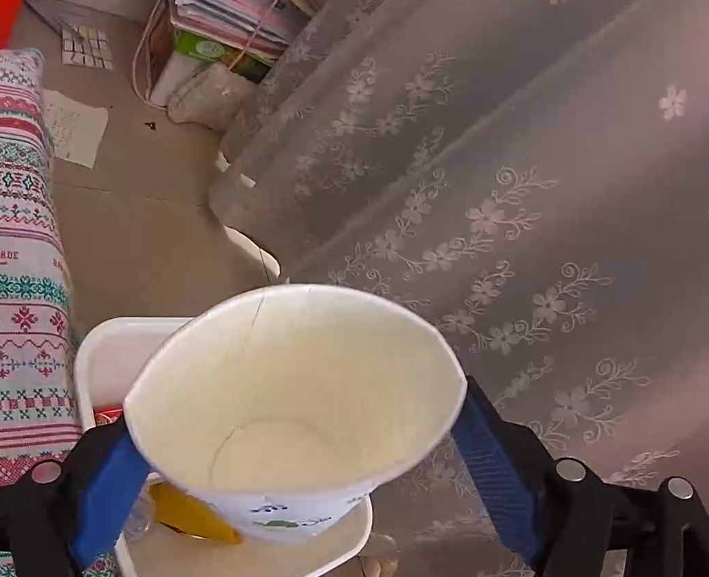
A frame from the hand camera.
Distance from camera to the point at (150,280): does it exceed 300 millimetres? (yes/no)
yes
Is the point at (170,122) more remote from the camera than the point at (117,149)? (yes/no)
yes
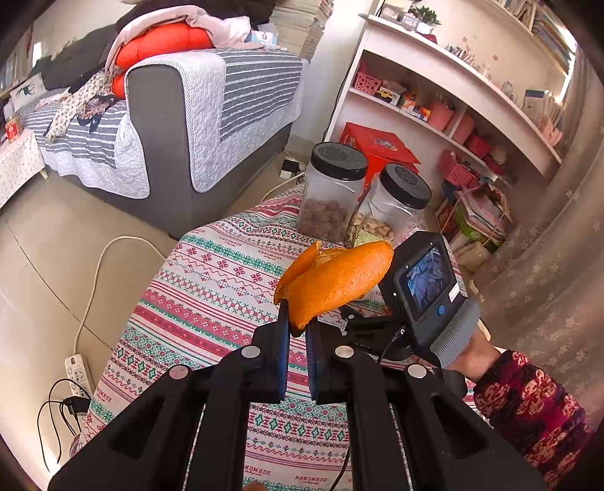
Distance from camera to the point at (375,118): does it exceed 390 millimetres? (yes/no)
yes
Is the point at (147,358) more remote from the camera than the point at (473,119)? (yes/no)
no
